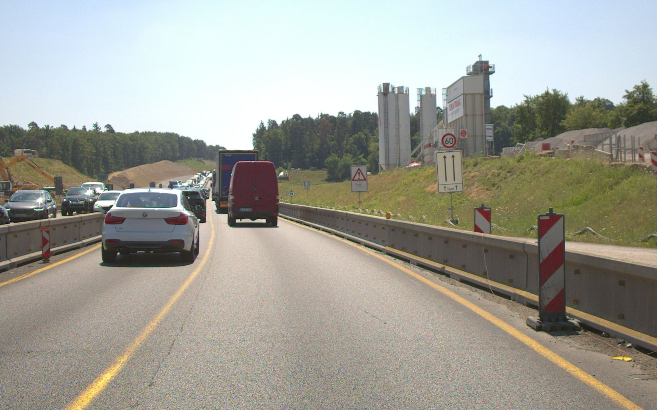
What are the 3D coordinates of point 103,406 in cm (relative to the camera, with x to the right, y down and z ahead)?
(-156, 143, 823)

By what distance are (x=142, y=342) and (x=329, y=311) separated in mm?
3448

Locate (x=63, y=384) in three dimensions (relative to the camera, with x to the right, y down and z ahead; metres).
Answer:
(-2.04, 1.42, 9.08)

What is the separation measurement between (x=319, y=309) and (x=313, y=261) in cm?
958

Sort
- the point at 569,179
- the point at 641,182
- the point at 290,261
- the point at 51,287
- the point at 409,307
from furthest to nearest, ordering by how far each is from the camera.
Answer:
the point at 569,179, the point at 641,182, the point at 290,261, the point at 51,287, the point at 409,307

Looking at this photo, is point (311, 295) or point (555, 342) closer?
point (555, 342)

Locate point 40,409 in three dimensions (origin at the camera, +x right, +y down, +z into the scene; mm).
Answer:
(-1952, 1417, 8020)

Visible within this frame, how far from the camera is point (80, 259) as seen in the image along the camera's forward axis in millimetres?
24696

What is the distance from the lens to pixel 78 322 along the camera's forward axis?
42.9ft

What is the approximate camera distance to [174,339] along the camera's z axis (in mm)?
11744

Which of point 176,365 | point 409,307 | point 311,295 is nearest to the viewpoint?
point 176,365

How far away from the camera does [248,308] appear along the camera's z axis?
14.7 m

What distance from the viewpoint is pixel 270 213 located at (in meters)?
46.6

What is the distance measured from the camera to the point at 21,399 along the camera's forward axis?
8.38 metres

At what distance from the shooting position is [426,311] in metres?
14.4

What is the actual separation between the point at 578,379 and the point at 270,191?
3749 cm

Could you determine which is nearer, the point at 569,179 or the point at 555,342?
the point at 555,342

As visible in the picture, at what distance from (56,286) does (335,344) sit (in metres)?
7.91

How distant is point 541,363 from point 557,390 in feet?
4.25

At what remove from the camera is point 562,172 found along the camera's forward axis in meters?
62.1

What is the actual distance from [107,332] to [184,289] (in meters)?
5.13

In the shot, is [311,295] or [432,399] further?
[311,295]

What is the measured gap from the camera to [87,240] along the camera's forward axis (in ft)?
93.7
